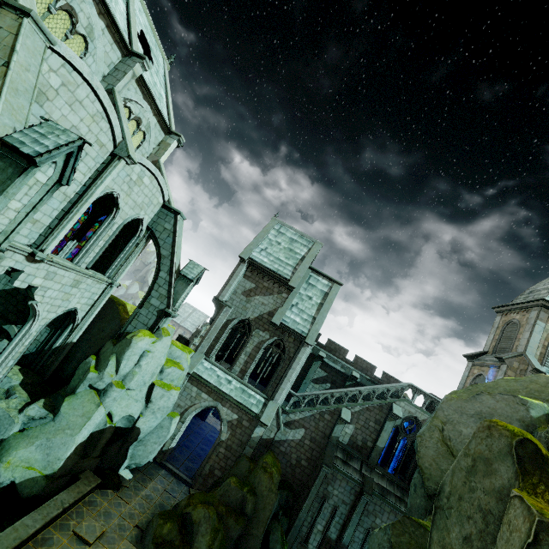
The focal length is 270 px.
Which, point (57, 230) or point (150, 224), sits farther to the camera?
point (150, 224)

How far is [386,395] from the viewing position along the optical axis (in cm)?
2150

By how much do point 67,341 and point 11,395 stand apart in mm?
3497

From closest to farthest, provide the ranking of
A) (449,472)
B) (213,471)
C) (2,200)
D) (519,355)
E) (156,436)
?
(449,472), (2,200), (156,436), (213,471), (519,355)

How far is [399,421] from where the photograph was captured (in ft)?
69.2

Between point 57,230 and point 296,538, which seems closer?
point 57,230

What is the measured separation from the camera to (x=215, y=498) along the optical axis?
51.4 feet

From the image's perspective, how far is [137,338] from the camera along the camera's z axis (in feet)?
50.9

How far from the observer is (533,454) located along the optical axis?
4.54 metres

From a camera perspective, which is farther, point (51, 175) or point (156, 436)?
point (156, 436)

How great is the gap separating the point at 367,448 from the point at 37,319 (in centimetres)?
2308

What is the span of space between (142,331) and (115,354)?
180 centimetres

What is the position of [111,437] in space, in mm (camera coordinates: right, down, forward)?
(-9399, 9350, 15789)

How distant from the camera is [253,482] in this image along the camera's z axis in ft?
55.2

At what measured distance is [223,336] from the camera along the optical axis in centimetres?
2219

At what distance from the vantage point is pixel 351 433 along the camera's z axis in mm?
20922

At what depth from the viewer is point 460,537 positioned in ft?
15.7

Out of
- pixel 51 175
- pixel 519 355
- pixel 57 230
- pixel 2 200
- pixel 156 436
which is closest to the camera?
pixel 2 200

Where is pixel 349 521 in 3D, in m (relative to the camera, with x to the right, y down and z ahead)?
(4.99, 16.40, 18.25)

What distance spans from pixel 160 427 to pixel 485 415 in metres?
17.3

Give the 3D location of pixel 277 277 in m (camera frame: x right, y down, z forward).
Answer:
(0.25, 0.25, 23.06)

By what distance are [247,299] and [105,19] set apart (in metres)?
18.5

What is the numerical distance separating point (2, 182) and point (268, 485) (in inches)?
760
